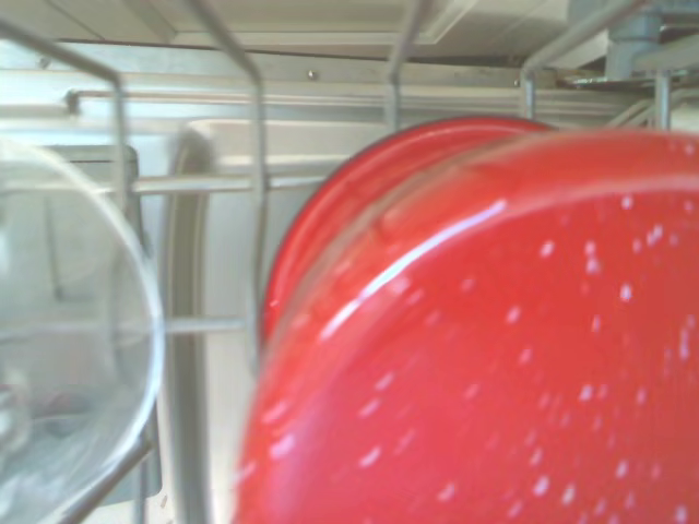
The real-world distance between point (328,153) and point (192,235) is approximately 4 inches.
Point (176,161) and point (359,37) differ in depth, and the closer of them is point (176,161).
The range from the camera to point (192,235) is 17 inches.
